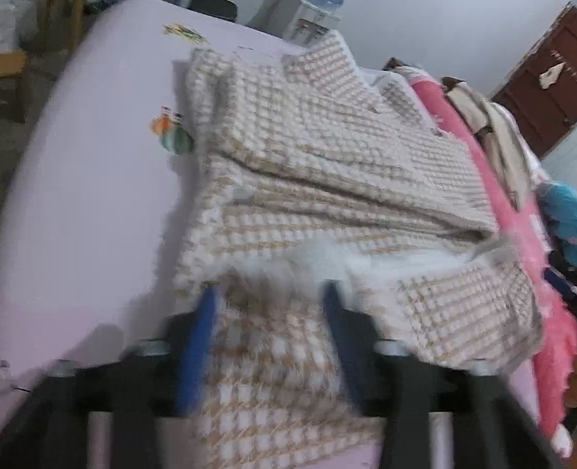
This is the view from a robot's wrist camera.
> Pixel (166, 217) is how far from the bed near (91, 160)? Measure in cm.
around 7.2 cm
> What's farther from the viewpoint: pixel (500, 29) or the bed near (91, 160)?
pixel (500, 29)
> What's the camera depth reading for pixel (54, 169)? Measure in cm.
around 16.5 cm
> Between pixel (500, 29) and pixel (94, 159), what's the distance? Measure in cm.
around 269.1 cm
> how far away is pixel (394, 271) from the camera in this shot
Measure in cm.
around 23.0 cm
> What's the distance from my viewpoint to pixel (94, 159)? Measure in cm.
around 18.4 cm
